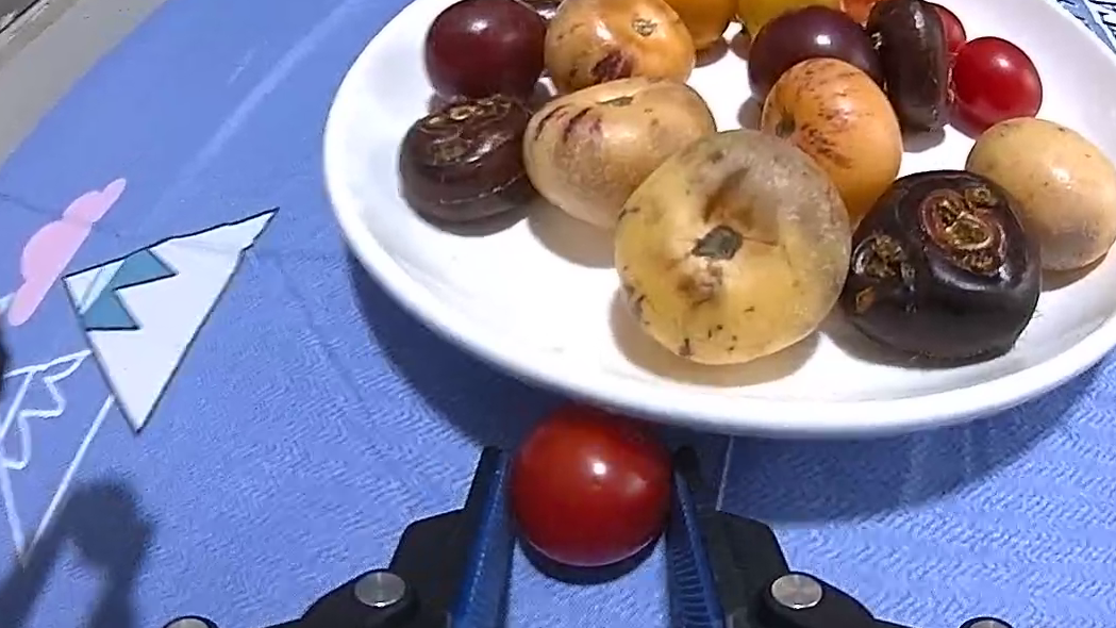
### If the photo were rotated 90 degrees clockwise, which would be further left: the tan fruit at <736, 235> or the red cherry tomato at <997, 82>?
the tan fruit

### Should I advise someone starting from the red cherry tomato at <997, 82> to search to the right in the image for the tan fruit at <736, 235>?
no

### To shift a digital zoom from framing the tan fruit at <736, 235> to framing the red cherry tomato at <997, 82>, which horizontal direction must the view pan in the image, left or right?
right

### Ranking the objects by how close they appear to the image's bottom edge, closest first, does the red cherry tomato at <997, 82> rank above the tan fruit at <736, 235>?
no

